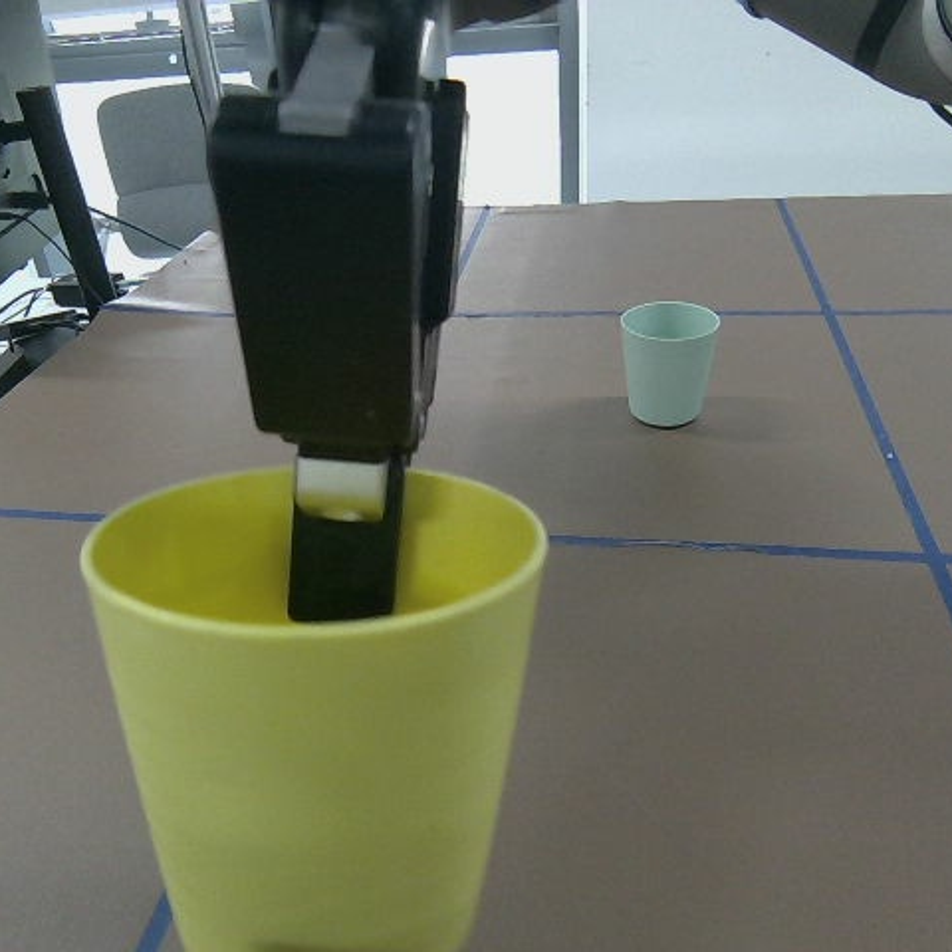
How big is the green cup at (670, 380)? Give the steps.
True size ≈ 10.5 cm
Opposite edges: (670, 302), (670, 427)
Size in pixels = 427 - 302 = 125 px
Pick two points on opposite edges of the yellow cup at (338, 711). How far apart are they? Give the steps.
True size ≈ 6.4 cm
Opposite edges: (119, 711), (516, 711)
Size in pixels = 516 - 119 = 397 px
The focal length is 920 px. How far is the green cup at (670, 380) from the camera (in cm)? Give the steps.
Depth = focal length * true size / size in pixels = 920 * 10.5 / 125 = 77.3 cm
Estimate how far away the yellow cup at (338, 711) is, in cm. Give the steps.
Depth = focal length * true size / size in pixels = 920 * 6.4 / 397 = 14.8 cm
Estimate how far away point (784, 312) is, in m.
0.940
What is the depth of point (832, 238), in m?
1.111
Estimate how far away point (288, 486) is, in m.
0.171
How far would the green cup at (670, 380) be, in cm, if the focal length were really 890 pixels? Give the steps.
Depth = focal length * true size / size in pixels = 890 * 10.5 / 125 = 74.8 cm
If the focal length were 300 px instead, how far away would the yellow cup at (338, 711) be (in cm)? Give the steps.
Depth = focal length * true size / size in pixels = 300 * 6.4 / 397 = 4.8 cm
